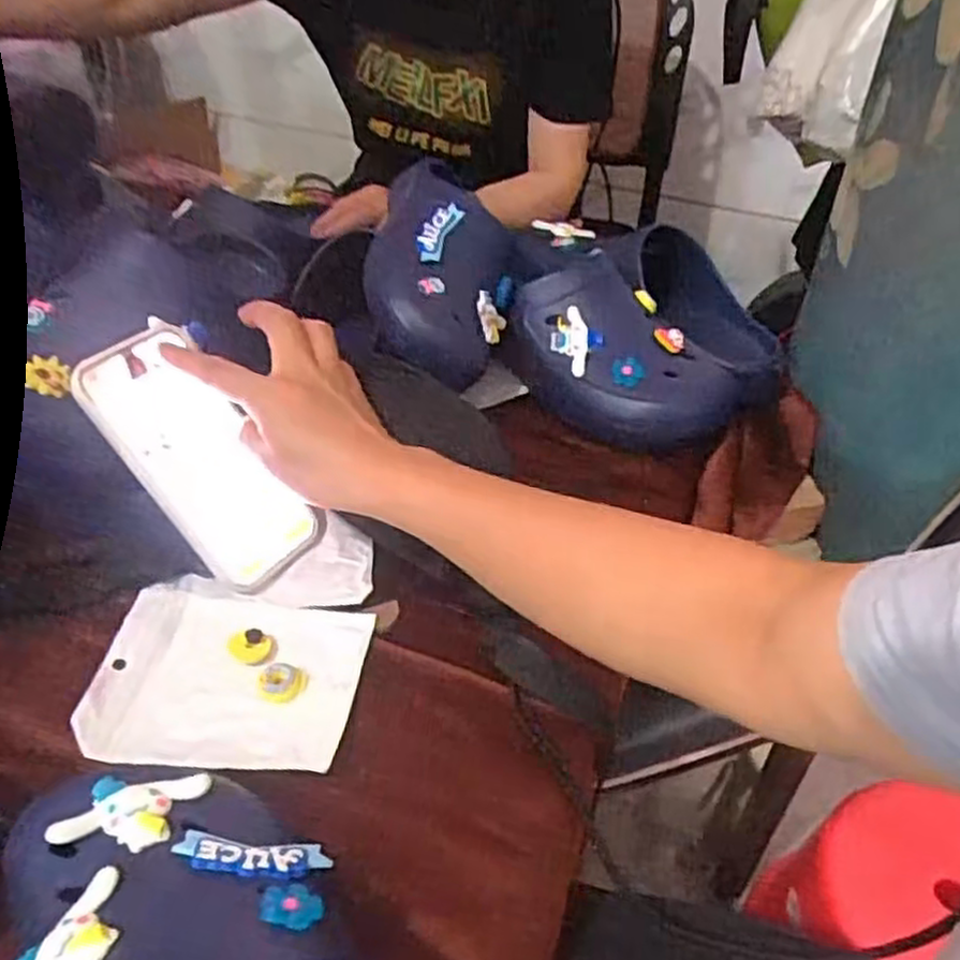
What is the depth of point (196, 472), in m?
0.51
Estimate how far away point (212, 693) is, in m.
0.46
